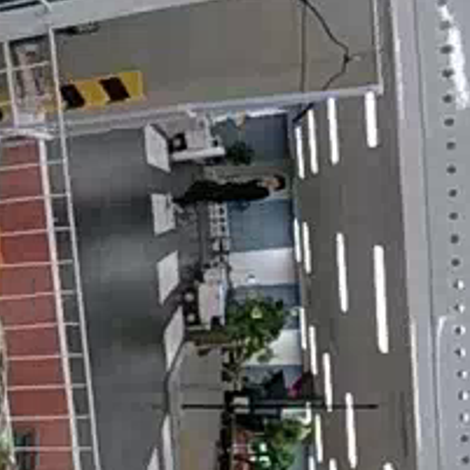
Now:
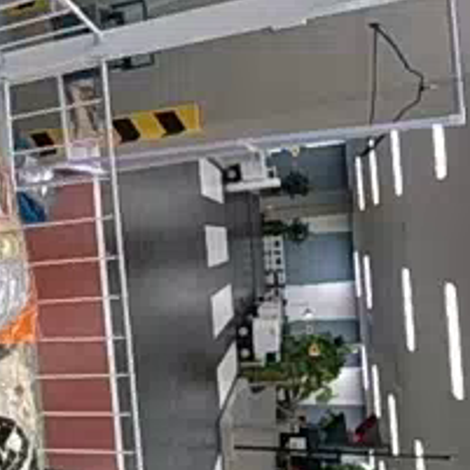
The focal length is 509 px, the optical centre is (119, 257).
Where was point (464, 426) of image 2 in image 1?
[387, 377]
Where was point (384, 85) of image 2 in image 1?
[312, 56]
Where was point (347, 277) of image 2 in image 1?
[287, 243]
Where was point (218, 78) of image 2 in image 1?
[161, 46]
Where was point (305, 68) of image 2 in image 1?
[242, 38]
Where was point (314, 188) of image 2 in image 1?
[257, 157]
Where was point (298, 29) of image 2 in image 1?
out of view
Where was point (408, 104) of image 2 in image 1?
[334, 74]
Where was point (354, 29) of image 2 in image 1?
[285, 2]
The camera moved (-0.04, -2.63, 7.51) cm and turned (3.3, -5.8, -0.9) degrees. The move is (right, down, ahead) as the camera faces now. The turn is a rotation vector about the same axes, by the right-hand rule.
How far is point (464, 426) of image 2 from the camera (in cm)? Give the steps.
In image 1: (387, 377)
Lens distortion: small
With the camera's turn undone = (387, 377) rotated by (-3.3, 5.8, 0.9) degrees = (460, 422)
Shift in x = 460 − 464 = -4 px, too small to triangulate
Estimated depth ≈ 525.5 cm
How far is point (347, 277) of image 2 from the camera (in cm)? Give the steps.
In image 1: (287, 243)
Lens distortion: small
With the camera's turn undone = (287, 243) rotated by (-3.3, 5.8, 0.9) degrees = (346, 276)
Shift in x = 346 − 347 = -1 px, too small to triangulate
Estimated depth ≈ 1038.1 cm
